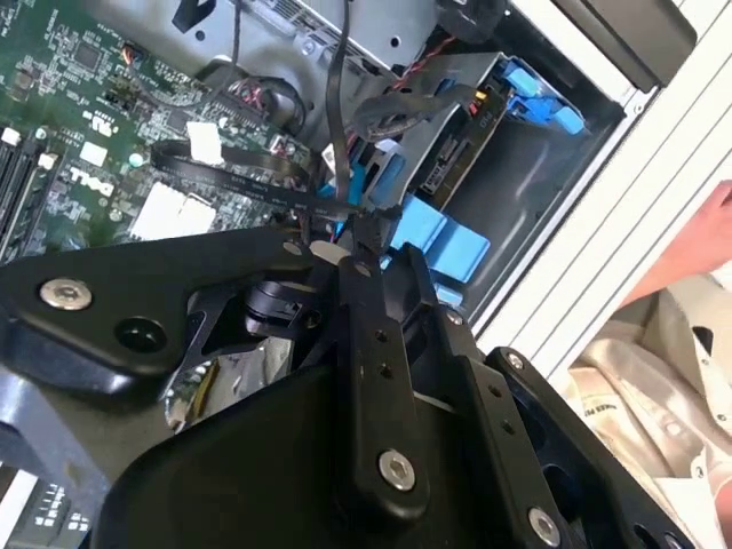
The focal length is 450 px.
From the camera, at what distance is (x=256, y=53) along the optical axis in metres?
0.300

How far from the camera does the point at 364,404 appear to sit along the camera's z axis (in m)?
0.074

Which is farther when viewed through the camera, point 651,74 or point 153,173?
point 153,173

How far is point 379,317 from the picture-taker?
3.96 inches

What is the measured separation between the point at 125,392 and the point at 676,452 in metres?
0.706

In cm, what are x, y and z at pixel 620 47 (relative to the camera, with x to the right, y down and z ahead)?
(11.0, -9.8, 19.3)

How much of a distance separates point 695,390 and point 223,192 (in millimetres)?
767

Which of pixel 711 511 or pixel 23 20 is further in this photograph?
pixel 711 511

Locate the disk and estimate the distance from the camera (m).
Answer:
[451,173], 0.217 m

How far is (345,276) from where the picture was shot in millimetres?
115

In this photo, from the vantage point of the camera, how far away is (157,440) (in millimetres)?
65

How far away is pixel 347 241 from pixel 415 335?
0.127 feet

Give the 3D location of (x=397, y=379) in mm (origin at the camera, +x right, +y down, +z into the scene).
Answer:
(6, 19, 84)

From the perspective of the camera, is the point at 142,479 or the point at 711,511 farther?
the point at 711,511

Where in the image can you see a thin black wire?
(334, 101)

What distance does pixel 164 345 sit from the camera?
0.069 m

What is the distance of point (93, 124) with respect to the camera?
282 millimetres

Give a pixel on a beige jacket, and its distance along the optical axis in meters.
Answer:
[639,400], 0.644 meters

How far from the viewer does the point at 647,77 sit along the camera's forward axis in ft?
0.663
